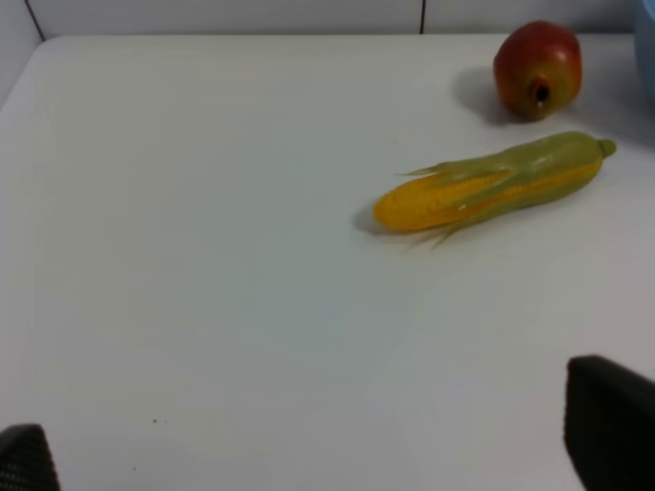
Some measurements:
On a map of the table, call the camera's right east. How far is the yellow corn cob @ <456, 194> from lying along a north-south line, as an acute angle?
74°
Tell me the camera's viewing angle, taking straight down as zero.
41°
